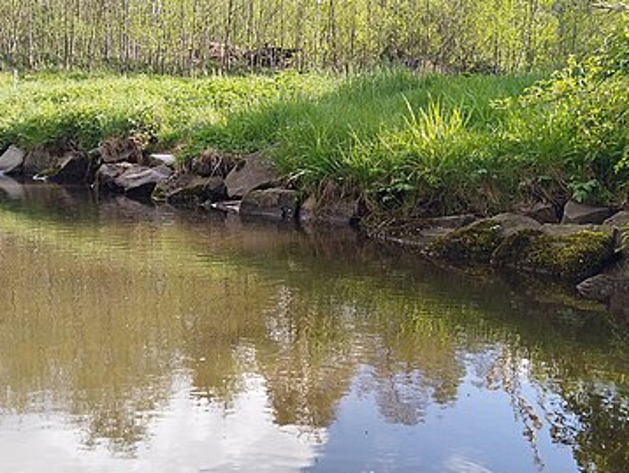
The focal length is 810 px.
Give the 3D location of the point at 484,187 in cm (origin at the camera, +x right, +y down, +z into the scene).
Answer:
(138, -40, 681)

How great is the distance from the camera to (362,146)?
7661 mm

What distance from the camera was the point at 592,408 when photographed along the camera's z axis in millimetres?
2832

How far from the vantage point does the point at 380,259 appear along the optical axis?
5963mm

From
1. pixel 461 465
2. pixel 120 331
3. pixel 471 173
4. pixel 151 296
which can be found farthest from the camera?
pixel 471 173

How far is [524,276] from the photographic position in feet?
17.9

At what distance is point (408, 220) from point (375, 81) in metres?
4.04

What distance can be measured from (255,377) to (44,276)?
7.05ft

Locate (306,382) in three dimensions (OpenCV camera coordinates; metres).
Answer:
(-0.03, 0.54, 2.99)

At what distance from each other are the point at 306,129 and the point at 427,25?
11608mm

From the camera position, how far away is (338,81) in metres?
11.5

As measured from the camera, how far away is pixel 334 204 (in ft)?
26.1

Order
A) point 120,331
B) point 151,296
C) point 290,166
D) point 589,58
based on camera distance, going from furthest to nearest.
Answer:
point 290,166 > point 589,58 > point 151,296 > point 120,331

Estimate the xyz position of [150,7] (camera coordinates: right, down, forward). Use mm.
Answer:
(-4945, -6852, 24342)

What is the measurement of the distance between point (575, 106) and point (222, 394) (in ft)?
12.9

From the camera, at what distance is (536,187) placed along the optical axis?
6595mm

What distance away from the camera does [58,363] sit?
300 cm

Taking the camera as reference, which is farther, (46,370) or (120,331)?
(120,331)

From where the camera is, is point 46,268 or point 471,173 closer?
point 46,268

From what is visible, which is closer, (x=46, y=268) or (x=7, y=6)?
(x=46, y=268)

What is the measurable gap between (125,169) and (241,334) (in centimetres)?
753

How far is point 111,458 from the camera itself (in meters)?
2.20

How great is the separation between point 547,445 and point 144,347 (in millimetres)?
1616
